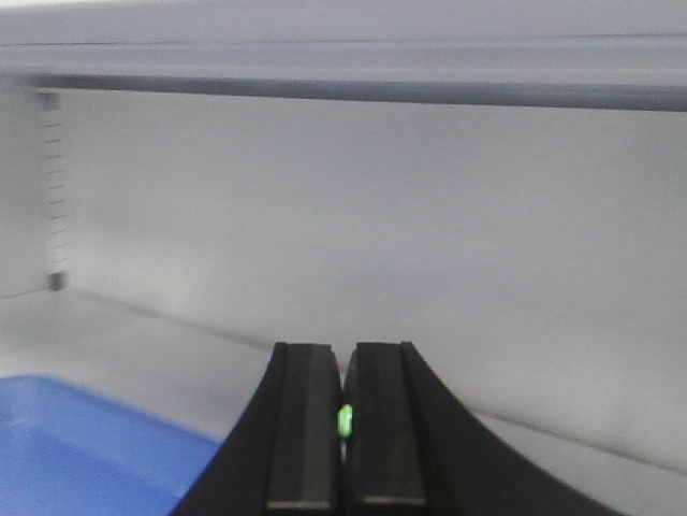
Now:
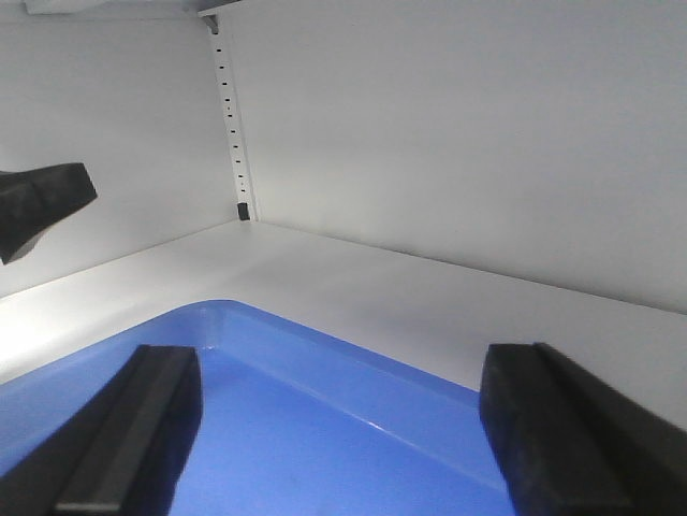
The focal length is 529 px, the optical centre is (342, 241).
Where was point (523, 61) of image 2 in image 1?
[322, 188]
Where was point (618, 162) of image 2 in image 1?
[385, 272]
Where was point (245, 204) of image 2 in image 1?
[59, 275]
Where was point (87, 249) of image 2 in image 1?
out of view
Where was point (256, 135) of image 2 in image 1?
[80, 210]
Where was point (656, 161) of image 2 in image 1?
[408, 274]
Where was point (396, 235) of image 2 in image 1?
[212, 316]
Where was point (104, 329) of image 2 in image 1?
out of view
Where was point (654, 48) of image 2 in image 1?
[408, 195]
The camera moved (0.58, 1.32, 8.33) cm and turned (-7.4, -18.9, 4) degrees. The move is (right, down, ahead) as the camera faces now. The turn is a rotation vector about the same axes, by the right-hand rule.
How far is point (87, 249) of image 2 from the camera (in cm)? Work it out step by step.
Match in image 1: out of view, so can't triangulate
Depth ≈ 58.5 cm
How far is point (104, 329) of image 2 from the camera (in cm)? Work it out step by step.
Match in image 1: out of view, so can't triangulate
Depth ≈ 44.1 cm
